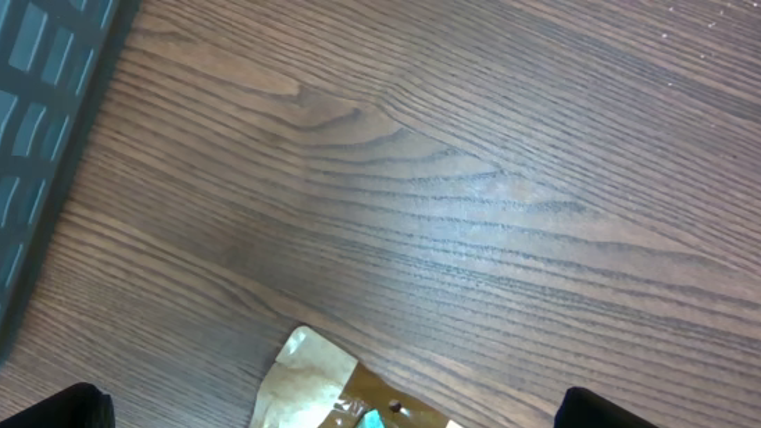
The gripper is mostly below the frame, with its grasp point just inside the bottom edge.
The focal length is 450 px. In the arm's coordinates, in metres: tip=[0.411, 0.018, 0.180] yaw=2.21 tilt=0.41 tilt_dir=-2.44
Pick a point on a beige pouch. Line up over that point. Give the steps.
Beige pouch: at (322, 389)
Spot straight below the gripper: (329, 292)
Error right in the picture ≈ -0.002 m
Error up in the picture ≈ -0.057 m
Picture right, in the arm's axes = (cos(yaw), sin(yaw)) = (cos(2.21), sin(2.21)) = (-0.597, 0.803)
Picture up, in the arm's axes = (-sin(yaw), cos(yaw)) = (-0.803, -0.597)
Move = error right · picture right + error up · picture up = -0.002 · (-0.597, 0.803) + (-0.057) · (-0.803, -0.597) = (0.047, 0.032) m
Goal = tip + move = (0.411, 0.018) + (0.047, 0.032) = (0.458, 0.050) m
Distance to move = √(0.047² + 0.032²) = 0.057 m
Lined up to begin with (within 0.02 m)? 0.057 ≥ 0.02, so no
